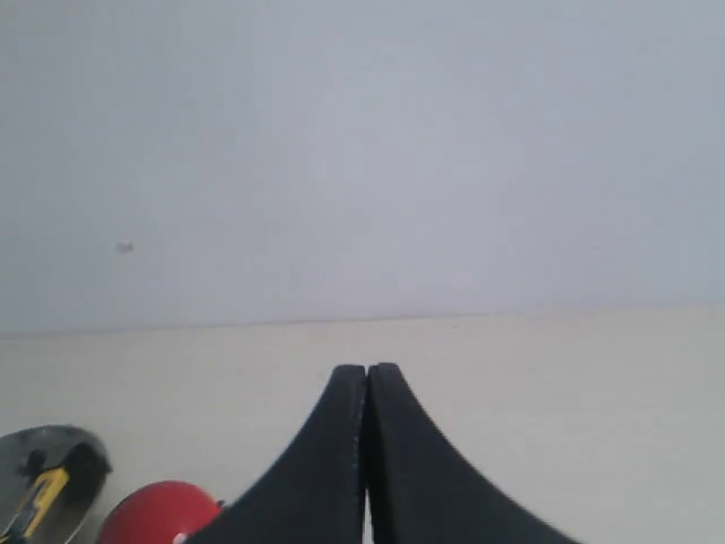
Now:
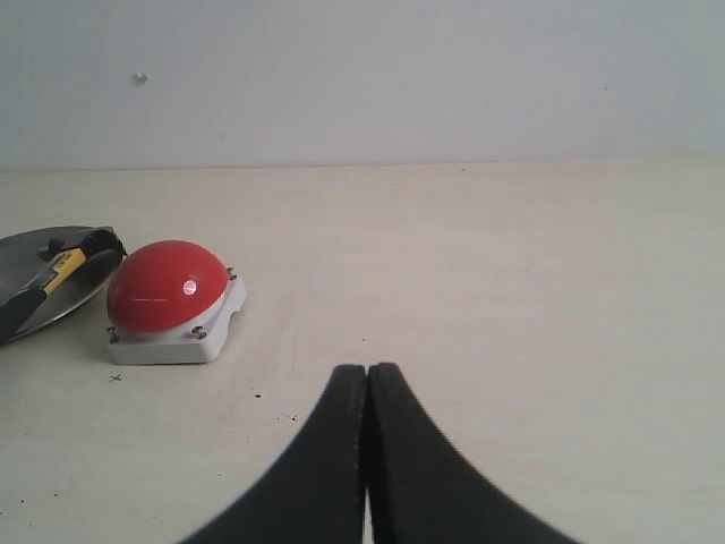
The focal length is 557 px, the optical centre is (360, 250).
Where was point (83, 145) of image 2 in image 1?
[67, 310]
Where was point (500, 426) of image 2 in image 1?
out of view
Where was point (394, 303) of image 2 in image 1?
hidden
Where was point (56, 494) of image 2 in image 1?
out of view
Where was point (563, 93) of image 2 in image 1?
[549, 252]
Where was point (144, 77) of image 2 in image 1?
[129, 246]
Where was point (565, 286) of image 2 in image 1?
[578, 493]
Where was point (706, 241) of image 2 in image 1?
[711, 425]
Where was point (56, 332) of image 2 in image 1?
out of view
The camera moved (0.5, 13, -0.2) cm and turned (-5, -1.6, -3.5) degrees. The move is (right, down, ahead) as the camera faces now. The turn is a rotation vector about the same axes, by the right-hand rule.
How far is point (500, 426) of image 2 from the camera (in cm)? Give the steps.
In image 1: out of view, so can't triangulate
Estimated depth ≈ 33.8 cm
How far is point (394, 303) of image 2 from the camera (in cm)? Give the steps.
In image 1: hidden, so can't triangulate
Estimated depth ≈ 45.1 cm
